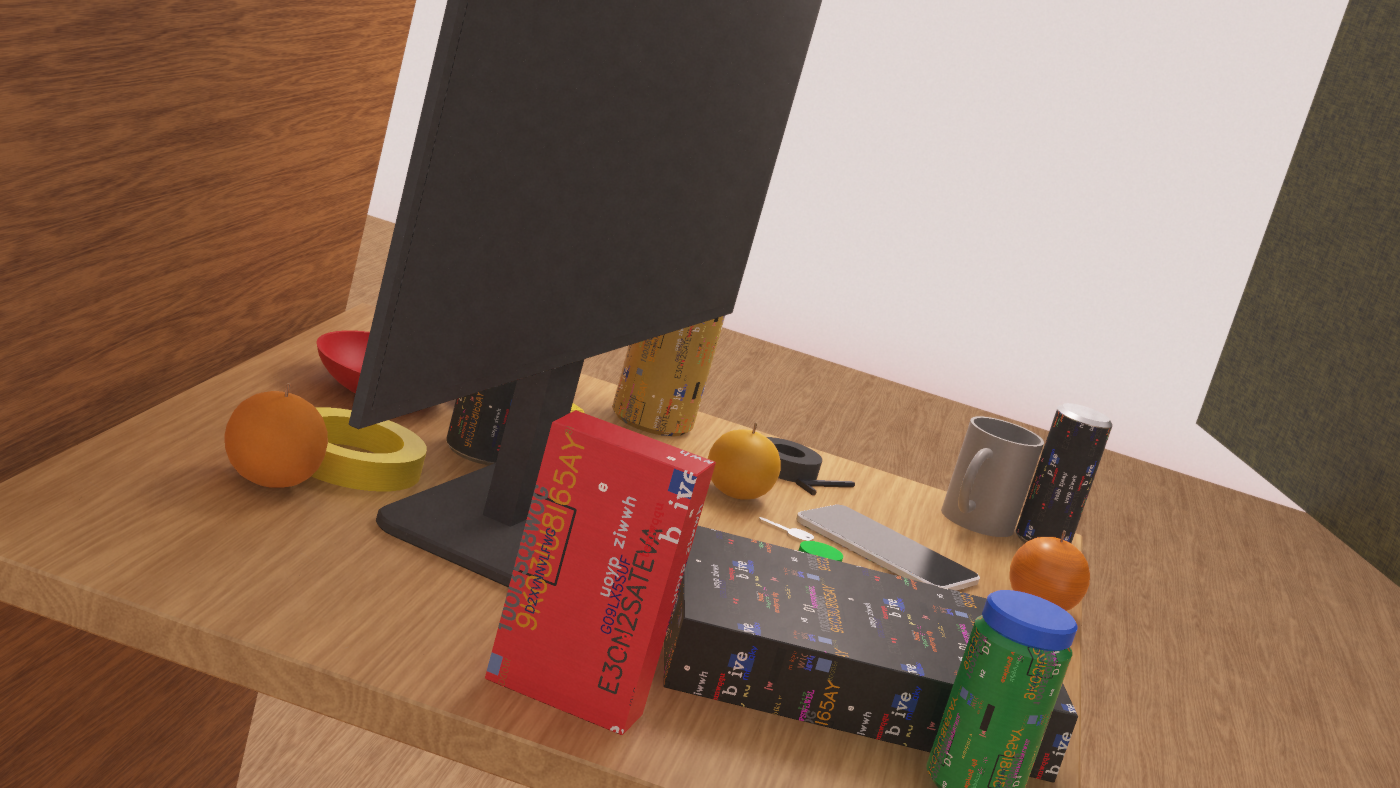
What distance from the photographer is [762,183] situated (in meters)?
1.675

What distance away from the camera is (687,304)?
1.613 metres

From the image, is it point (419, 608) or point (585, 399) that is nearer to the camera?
point (419, 608)

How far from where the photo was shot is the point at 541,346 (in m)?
1.374

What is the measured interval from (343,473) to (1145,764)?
8.738 feet

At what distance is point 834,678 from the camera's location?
1.291m

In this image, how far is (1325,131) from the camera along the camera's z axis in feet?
20.780

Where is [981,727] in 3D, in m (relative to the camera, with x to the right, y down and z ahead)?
(0.180, 0.213, 1.228)

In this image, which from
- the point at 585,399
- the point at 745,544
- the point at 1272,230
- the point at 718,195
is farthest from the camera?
the point at 1272,230

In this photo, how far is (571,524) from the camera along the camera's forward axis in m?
1.191

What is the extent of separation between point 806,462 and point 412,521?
1.603 ft

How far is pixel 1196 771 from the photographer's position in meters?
3.819

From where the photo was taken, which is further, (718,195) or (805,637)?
(718,195)

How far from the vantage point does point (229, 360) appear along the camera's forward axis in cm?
171.5

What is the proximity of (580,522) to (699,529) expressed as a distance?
0.268m

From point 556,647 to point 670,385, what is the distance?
615 millimetres

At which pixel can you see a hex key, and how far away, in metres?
(822, 483), 1.801 metres

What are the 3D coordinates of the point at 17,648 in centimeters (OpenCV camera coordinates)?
(-52.2, 19.5, 147.3)
